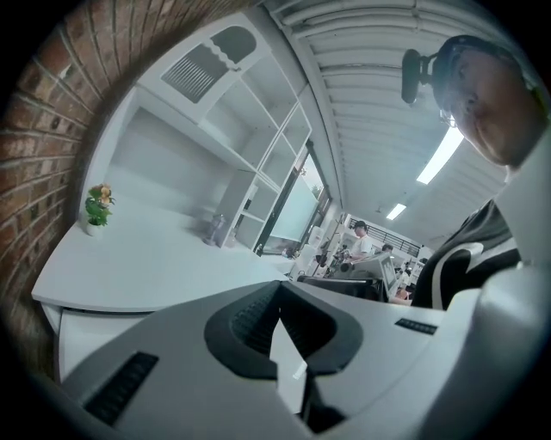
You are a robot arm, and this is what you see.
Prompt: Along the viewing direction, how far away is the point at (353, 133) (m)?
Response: Its depth is about 1.755 m.

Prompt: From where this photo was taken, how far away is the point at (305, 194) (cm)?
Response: Somewhere near 266.3 cm.

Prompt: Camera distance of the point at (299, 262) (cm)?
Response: That's 276.6 cm.

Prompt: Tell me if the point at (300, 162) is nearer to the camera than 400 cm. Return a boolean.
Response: True

